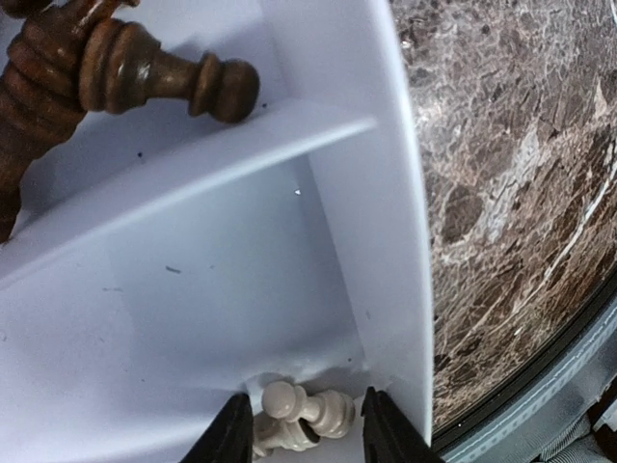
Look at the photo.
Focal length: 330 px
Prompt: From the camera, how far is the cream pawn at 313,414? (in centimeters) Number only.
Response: 8.6

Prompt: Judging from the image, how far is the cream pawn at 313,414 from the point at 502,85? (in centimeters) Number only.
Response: 10.6

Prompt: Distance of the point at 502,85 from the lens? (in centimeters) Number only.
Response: 7.1

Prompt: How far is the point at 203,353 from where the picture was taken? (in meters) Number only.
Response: 0.080

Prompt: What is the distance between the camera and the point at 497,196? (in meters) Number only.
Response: 0.087

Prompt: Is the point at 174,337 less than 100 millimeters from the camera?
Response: yes

